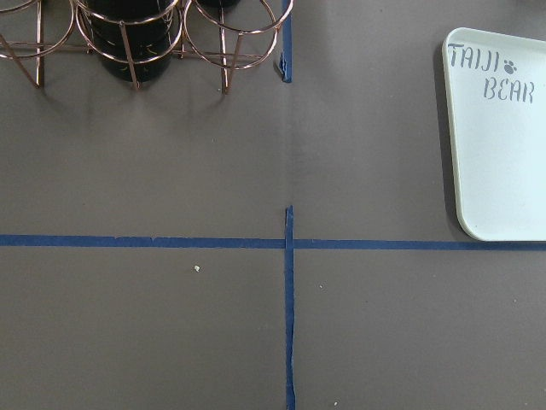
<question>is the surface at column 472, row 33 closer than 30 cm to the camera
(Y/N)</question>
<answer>N</answer>
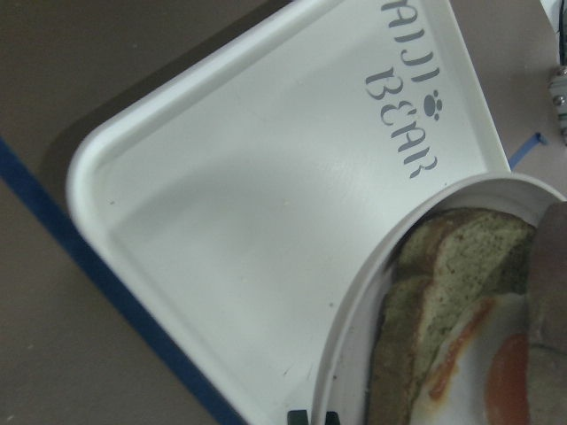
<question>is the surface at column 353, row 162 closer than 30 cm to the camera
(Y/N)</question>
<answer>Y</answer>
